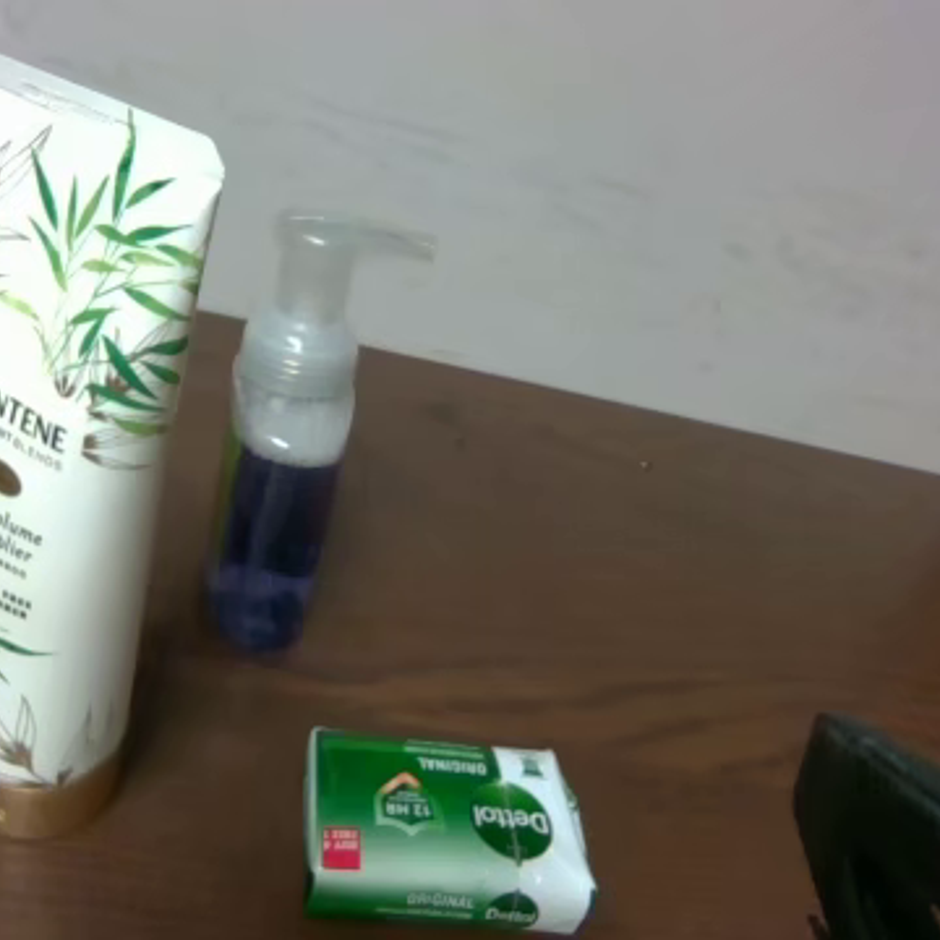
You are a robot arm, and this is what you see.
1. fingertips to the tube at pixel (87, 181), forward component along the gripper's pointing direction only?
10.1 cm
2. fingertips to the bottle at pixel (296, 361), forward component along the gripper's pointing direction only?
20.8 cm
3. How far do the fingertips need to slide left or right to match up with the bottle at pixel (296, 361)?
left 3.0 cm
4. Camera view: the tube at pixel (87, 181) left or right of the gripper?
left
